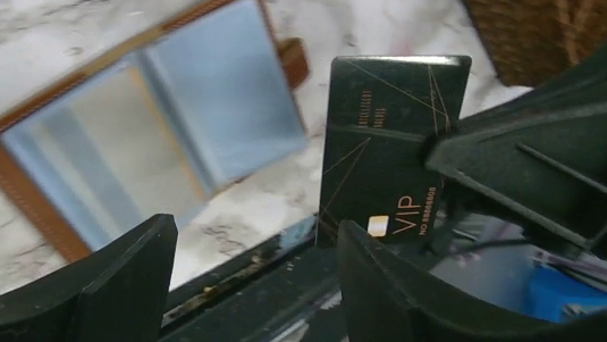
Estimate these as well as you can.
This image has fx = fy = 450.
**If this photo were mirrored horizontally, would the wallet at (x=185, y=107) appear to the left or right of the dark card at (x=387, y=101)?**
right

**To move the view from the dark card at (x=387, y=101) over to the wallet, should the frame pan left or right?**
left

